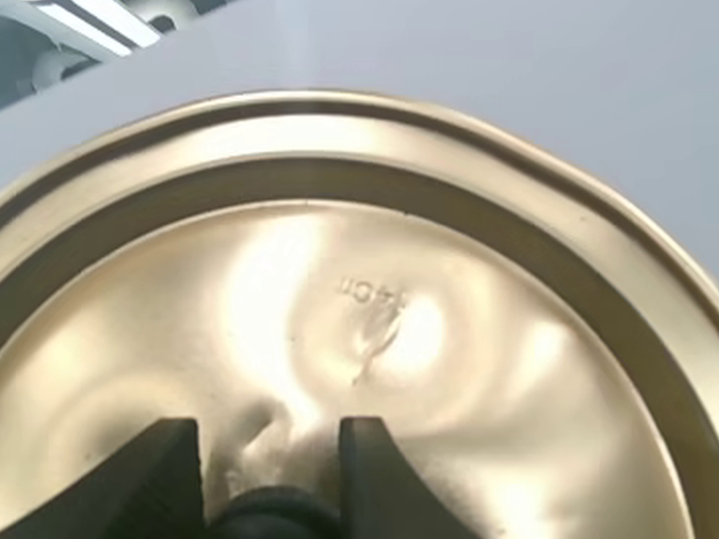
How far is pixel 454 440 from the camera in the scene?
0.449ft

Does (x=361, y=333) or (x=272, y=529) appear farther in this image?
(x=361, y=333)

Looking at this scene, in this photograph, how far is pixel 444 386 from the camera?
13.9 centimetres

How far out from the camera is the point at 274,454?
13.8 cm

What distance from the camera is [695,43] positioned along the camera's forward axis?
0.291m

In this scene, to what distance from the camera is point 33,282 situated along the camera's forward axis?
0.473ft

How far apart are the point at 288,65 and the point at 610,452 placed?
8.83 inches

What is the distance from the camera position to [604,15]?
0.983ft

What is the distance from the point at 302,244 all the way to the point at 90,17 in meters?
2.375

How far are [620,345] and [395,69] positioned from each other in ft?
0.639

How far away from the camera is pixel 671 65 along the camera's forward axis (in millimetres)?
290

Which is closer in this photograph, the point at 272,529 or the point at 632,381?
the point at 272,529

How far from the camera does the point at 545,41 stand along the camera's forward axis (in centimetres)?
30.1

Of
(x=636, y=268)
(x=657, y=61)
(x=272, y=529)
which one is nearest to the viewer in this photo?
(x=272, y=529)

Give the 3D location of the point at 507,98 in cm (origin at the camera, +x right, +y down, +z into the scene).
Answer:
(5.6, -6.5, 29.7)

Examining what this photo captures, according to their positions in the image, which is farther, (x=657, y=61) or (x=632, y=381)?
(x=657, y=61)

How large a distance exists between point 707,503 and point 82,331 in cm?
11.3

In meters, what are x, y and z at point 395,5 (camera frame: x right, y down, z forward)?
(0.015, -0.107, 0.315)

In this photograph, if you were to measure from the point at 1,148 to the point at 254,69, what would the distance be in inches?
4.56

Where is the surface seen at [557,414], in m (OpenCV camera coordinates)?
(0.034, 0.025, 0.137)

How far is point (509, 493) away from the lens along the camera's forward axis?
0.443 feet

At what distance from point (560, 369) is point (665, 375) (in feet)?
0.057

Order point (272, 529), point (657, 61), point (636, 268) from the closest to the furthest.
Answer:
point (272, 529) → point (636, 268) → point (657, 61)
